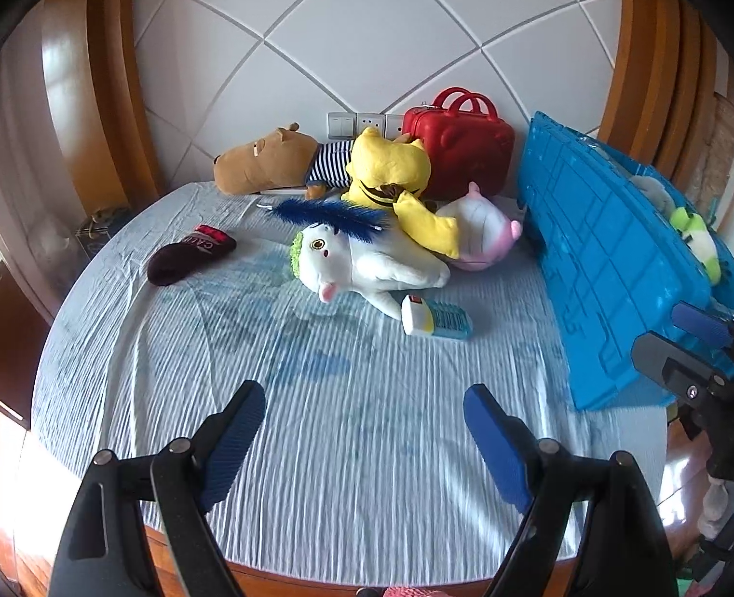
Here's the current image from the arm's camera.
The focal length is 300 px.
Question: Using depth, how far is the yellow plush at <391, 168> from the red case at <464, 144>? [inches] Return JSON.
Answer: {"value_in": 10.7}

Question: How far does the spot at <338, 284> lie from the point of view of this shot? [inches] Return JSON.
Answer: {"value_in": 17.8}

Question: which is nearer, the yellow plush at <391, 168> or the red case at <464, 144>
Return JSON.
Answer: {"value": "yellow plush"}

